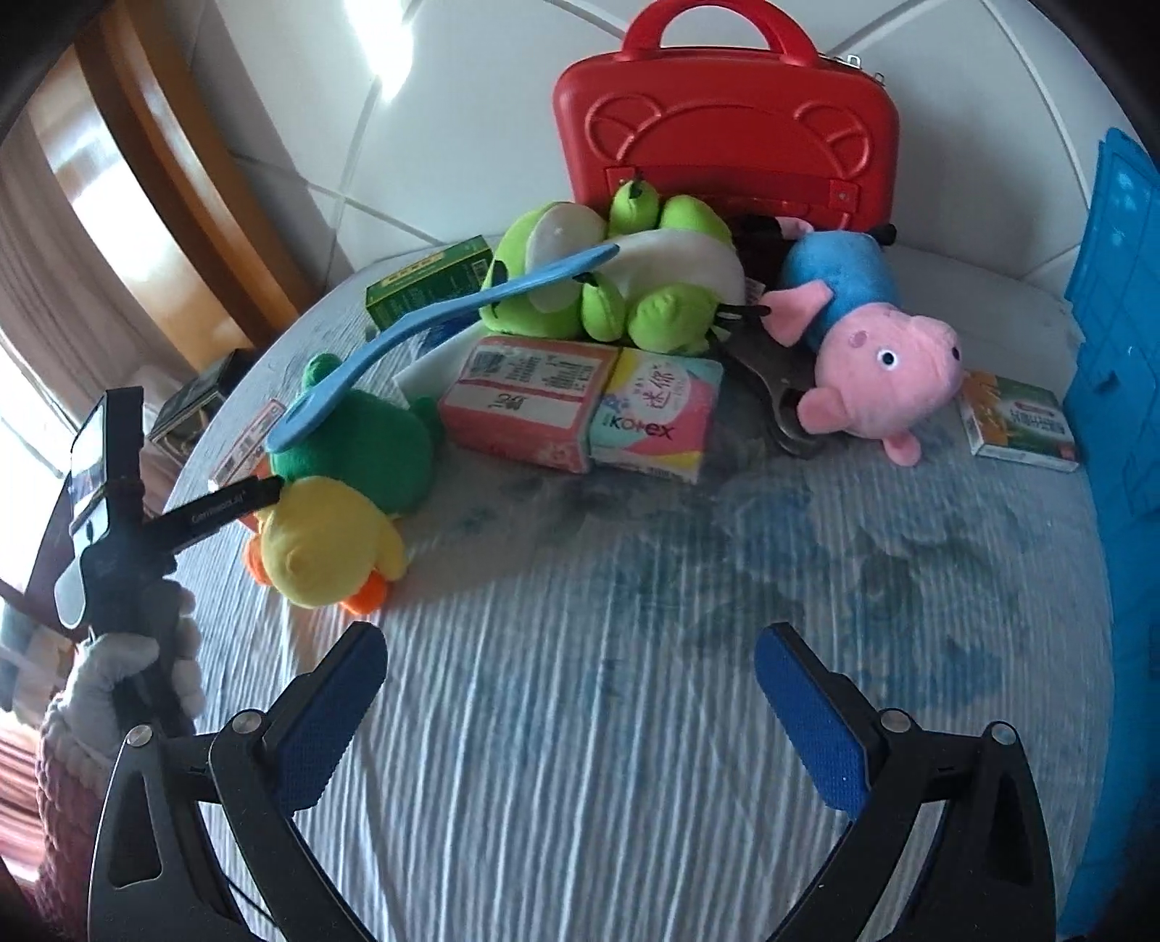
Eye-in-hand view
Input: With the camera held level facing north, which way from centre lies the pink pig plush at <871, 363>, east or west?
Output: east
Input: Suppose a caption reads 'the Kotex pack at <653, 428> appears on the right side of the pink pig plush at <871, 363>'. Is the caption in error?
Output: yes
